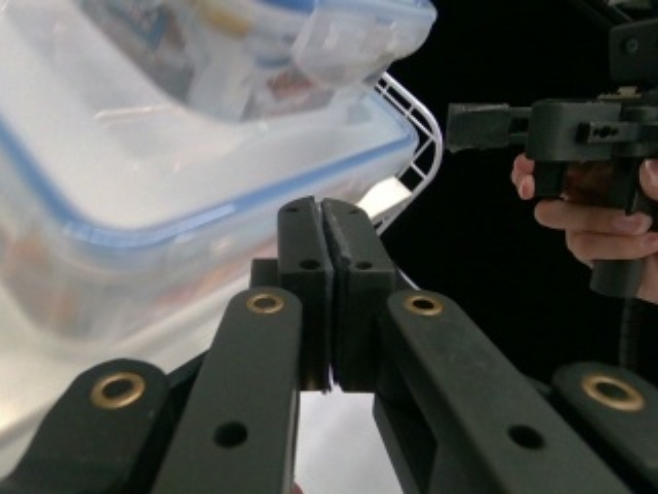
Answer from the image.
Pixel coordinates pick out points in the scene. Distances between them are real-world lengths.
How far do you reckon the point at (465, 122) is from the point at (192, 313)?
The 3D distance between the point at (465, 122) and the point at (192, 313) comes to 178 mm.

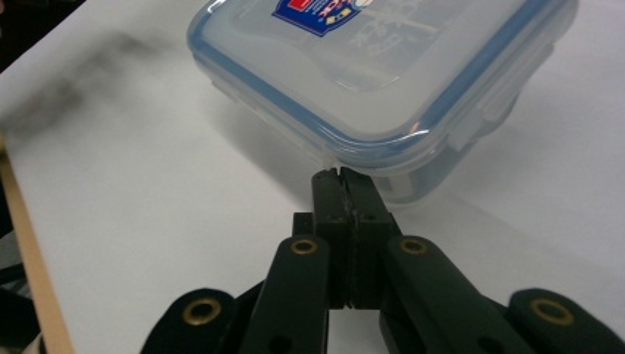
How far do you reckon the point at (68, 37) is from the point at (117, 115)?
The 3D distance between the point at (68, 37) and the point at (117, 115) comes to 182 mm.

